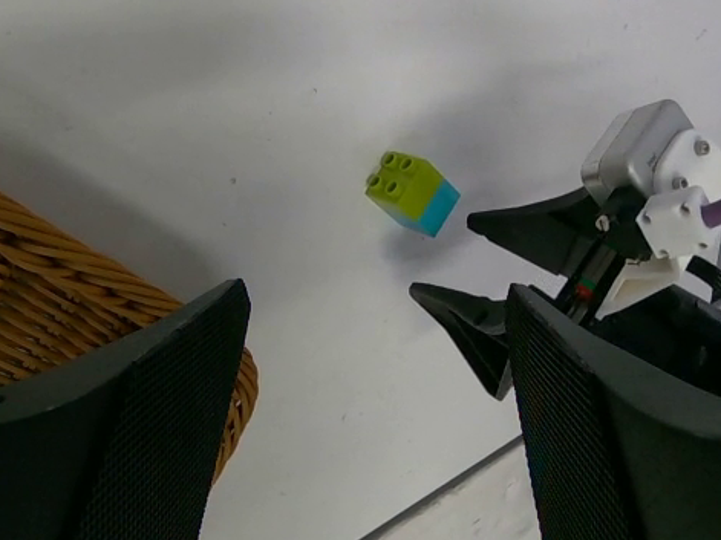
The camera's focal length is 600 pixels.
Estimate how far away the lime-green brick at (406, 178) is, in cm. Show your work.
Real span ≈ 3.5 cm
Edges: (387, 209), (420, 158)
Span in the image = √((420 - 387)² + (209 - 158)²) = 61 px
Depth = focal length × real span / span in the image = 600 × 3.5 / 61 = 34.4 cm
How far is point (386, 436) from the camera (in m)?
0.420
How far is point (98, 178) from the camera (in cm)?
26.0
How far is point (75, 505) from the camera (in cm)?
7.3
